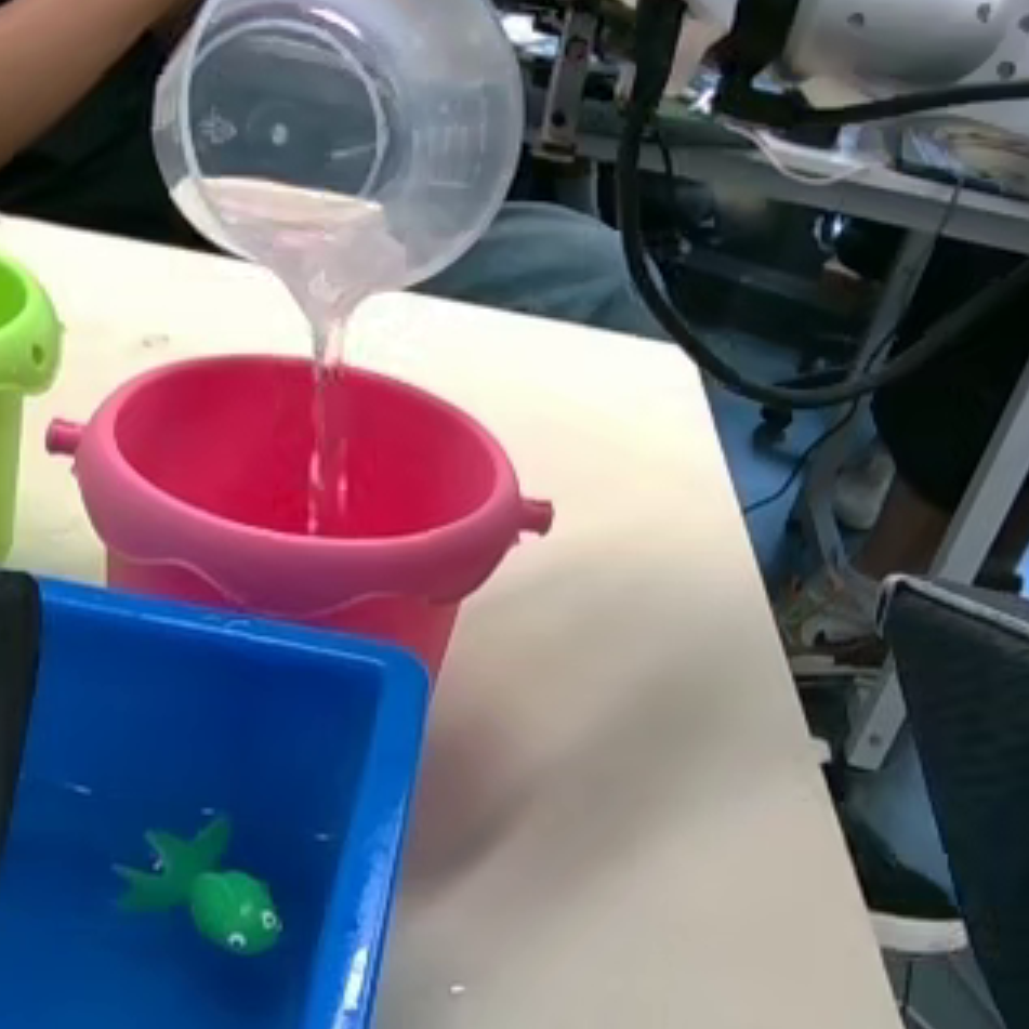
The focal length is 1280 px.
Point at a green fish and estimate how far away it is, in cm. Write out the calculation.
Position in the image: (228, 900)
Endpoints: (192, 915), (230, 822)
Span in pixels = √((230 − 192)² + (915 − 822)²) = 100 px
Real span ≈ 2.4 cm
Distance = focal length × real span / span in pixels = 1280 × 2.4 / 100 = 30.7 cm
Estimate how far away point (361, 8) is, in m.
0.333
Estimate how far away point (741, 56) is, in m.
0.367
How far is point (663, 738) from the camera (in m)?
0.417
